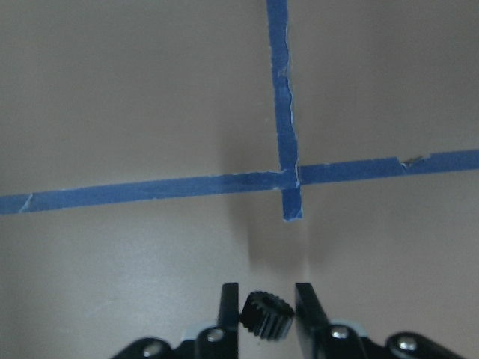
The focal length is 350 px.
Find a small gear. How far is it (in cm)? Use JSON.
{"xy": [266, 315], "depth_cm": 14.3}
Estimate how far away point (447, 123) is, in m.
0.172
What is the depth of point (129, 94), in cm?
17.6
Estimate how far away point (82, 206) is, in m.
0.184
